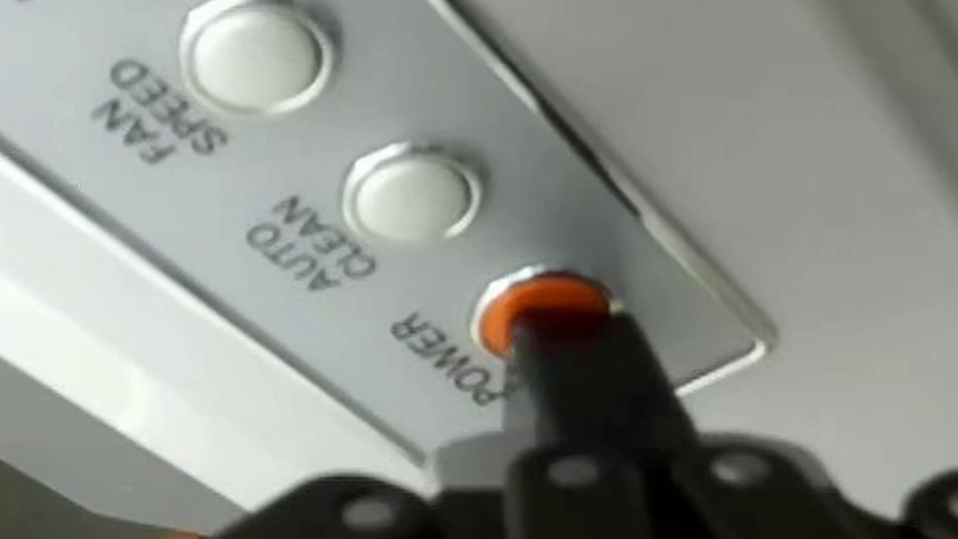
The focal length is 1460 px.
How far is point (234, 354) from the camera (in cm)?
17.4
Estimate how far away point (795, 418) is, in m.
0.190
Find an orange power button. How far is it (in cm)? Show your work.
Pixel: (561, 294)
Opposite edges: (477, 331), (595, 282)
Size in the image = sqrt((595 - 477)**2 + (331 - 282)**2) = 128 px
Physical size ~ 1.5 cm
Distance = focal length * physical size / size in the image = 1460 * 1.5 / 128 = 17.1 cm
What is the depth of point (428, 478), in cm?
19.5
